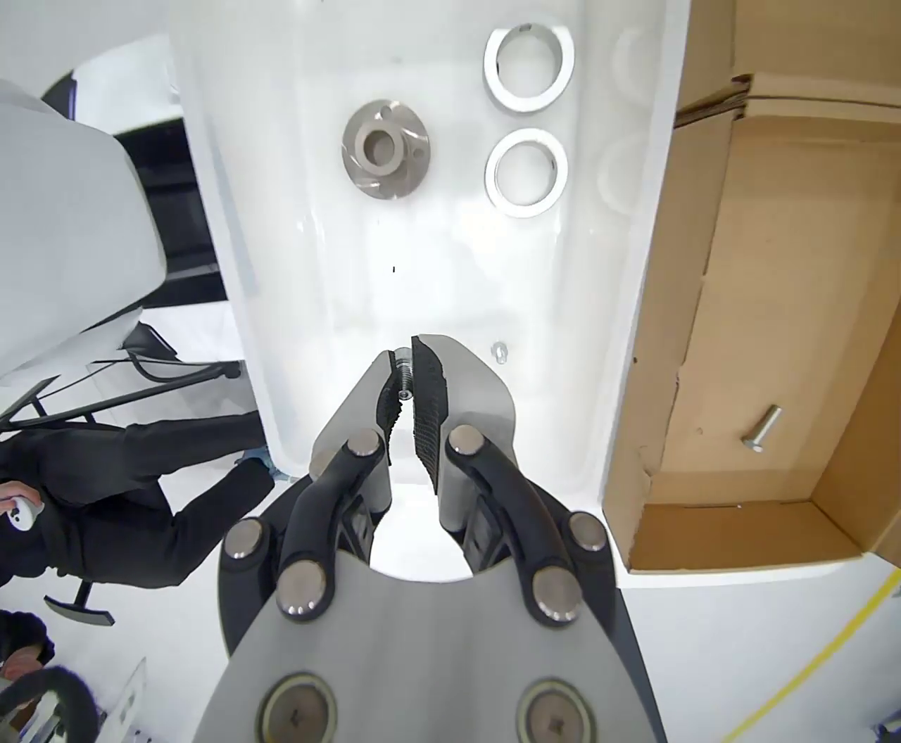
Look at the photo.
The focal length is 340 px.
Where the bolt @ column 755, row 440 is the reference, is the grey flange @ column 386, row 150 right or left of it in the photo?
left
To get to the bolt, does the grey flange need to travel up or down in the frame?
down
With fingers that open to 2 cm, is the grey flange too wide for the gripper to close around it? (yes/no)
yes
